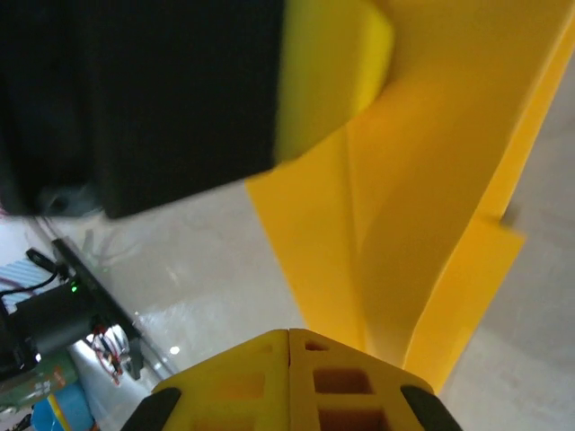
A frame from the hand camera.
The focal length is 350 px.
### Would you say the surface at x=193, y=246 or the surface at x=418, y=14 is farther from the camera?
That would be the surface at x=193, y=246.

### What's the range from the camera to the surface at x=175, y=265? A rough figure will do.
It's 0.21 m away.

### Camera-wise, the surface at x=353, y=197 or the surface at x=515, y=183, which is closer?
the surface at x=515, y=183

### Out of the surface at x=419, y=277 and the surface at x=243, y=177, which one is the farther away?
The surface at x=419, y=277, I'd say.

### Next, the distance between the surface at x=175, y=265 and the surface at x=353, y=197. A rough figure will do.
It comes to 0.14 m.

